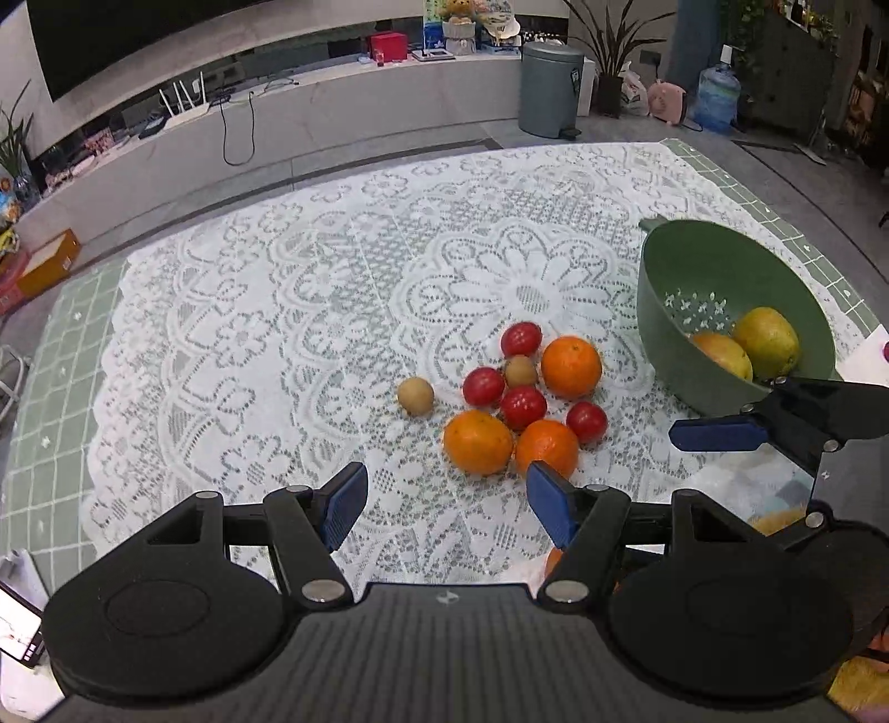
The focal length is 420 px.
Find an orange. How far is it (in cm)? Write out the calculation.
Pixel: (569, 362)
Opposite edges: (564, 336), (577, 397)
Size in pixels = √((577 - 564)² + (397 - 336)²) = 62 px
Actual size ≈ 4.5 cm
Depth = focal length × actual size / size in pixels = 420 × 4.5 / 62 = 30.5 cm
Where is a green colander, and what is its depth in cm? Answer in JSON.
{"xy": [705, 275], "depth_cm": 35.1}
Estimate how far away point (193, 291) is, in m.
0.396
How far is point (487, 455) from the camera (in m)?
0.251
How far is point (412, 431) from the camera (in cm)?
29.6
